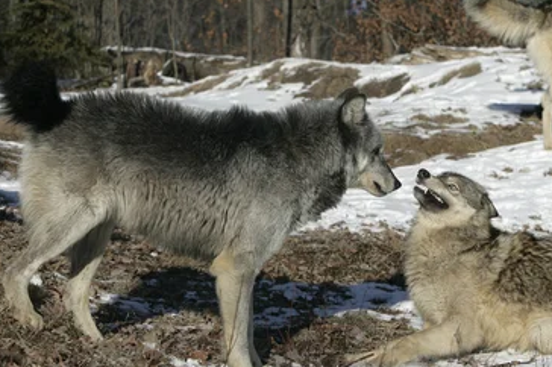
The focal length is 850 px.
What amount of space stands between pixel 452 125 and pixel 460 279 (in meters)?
9.33

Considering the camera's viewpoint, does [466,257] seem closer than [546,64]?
Yes

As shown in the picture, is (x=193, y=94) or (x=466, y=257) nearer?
(x=466, y=257)

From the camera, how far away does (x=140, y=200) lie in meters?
6.04

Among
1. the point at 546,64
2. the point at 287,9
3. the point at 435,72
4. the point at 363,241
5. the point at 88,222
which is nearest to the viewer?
the point at 88,222

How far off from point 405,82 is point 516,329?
13.5 m

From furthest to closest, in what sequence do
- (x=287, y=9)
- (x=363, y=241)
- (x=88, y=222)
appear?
(x=287, y=9) → (x=363, y=241) → (x=88, y=222)

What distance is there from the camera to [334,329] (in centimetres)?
718

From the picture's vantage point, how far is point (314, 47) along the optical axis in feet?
114

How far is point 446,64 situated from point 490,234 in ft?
43.3

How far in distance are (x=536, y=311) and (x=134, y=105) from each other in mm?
3301

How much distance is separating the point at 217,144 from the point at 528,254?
2.58m

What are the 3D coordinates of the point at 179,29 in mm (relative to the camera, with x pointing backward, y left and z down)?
(-38554, 4320, -6922)

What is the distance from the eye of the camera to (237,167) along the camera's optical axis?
20.2 feet

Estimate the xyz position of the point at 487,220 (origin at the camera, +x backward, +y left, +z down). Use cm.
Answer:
(-700, -175, 31)

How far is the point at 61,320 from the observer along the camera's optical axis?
6.39 m

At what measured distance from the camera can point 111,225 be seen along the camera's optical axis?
6.31 metres

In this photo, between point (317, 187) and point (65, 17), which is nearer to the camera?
point (317, 187)

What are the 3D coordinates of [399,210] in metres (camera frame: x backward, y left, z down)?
(-11.90, -1.73, 0.37)

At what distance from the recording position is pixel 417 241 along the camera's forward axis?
703cm

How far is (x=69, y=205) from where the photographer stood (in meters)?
5.91

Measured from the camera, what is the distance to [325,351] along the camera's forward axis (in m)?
6.64

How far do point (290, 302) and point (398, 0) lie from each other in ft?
78.0
